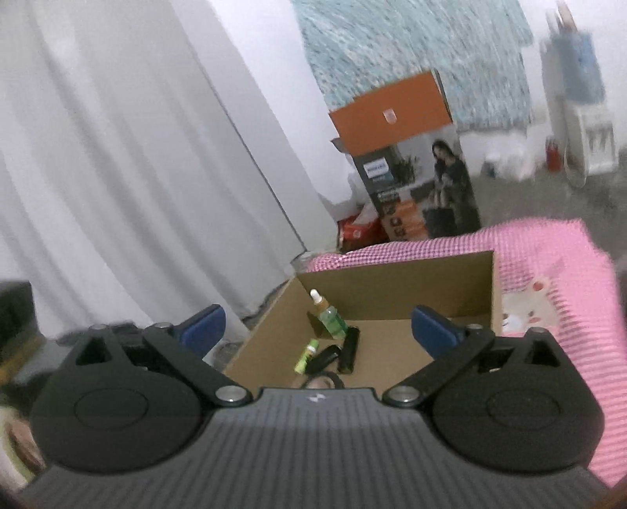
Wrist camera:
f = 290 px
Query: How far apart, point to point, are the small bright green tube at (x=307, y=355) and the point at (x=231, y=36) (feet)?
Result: 4.8 ft
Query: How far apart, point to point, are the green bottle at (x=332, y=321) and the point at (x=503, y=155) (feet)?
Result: 5.3 ft
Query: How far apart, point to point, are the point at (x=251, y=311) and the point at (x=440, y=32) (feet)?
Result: 6.1 ft
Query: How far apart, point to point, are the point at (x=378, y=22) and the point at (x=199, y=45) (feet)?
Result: 3.3 ft
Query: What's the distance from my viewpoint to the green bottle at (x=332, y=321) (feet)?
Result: 1.5 ft
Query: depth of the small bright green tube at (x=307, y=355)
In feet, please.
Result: 1.5 ft
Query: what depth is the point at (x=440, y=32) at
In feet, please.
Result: 4.0 ft
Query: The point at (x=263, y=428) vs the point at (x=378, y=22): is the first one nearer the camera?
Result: yes
